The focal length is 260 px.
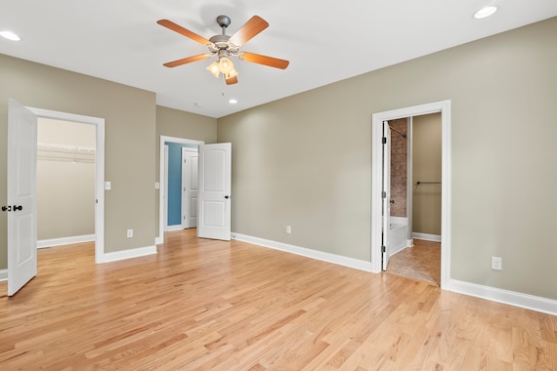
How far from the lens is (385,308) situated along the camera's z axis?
263cm

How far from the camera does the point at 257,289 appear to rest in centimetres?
303

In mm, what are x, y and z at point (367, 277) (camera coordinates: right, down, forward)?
(1147, 1182, 3443)

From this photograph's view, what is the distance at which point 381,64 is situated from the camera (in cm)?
342

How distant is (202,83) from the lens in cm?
398

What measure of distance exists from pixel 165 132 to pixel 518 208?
17.9ft

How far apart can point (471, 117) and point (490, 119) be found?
0.16m

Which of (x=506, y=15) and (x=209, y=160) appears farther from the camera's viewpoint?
(x=209, y=160)

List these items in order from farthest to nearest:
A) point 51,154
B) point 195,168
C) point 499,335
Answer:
point 195,168, point 51,154, point 499,335

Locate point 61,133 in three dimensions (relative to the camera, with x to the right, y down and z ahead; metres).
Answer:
(-4.30, -1.04, 5.04)

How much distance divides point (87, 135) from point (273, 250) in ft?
14.8

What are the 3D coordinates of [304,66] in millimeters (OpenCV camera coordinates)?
(342, -1589, 3471)

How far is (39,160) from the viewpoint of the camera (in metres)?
4.83

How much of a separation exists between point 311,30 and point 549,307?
3.46 metres

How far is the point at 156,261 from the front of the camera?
4025 millimetres

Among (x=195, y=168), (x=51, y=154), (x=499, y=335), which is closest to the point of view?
(x=499, y=335)

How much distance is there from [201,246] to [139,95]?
9.46 feet

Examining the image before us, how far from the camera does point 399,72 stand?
337 centimetres

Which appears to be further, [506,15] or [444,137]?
[444,137]

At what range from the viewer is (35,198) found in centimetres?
340

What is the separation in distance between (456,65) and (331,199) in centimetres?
226

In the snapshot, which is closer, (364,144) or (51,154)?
(364,144)

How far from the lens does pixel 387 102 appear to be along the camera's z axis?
11.4ft
